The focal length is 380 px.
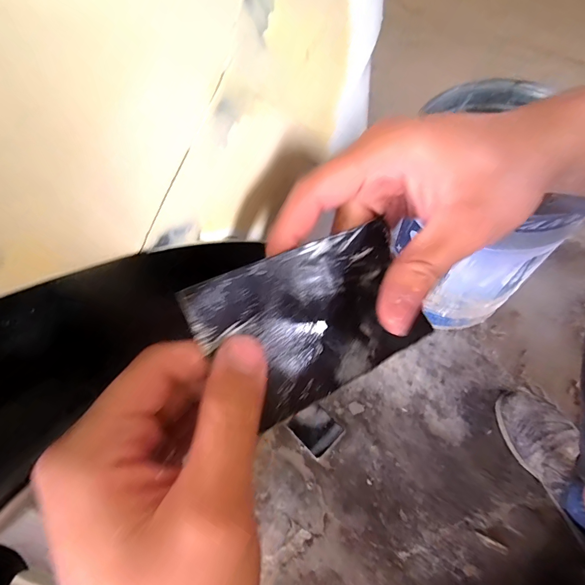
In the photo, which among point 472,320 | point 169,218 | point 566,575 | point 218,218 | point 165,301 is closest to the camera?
point 169,218

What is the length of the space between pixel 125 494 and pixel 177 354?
5.1 centimetres

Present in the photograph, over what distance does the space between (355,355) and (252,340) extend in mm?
56

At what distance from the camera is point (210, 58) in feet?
0.46

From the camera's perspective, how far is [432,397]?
0.69 metres

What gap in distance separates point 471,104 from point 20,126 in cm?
65.9

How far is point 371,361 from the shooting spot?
187 millimetres

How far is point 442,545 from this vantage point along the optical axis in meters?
0.59

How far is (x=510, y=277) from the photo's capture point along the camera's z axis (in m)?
0.59

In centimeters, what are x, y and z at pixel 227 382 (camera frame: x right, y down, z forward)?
(-2.5, 3.4, 14.2)

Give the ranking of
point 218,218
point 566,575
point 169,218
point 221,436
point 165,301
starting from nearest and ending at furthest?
point 221,436 < point 169,218 < point 218,218 < point 165,301 < point 566,575

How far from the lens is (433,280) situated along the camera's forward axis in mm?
174

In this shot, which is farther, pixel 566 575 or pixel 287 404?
pixel 566 575

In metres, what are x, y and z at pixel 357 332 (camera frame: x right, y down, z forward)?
(0.033, 0.020, 0.189)

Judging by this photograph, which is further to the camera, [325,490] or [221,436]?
[325,490]

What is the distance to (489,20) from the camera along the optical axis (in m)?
1.26

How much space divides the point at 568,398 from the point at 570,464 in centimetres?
14.9

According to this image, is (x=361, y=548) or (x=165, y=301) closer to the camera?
(x=165, y=301)

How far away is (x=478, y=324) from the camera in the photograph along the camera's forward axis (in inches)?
29.71

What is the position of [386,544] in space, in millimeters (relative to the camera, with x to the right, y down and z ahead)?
(147, 396, 589)

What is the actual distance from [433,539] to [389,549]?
7.2 cm

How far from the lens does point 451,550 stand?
585mm

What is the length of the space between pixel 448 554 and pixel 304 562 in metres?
0.22
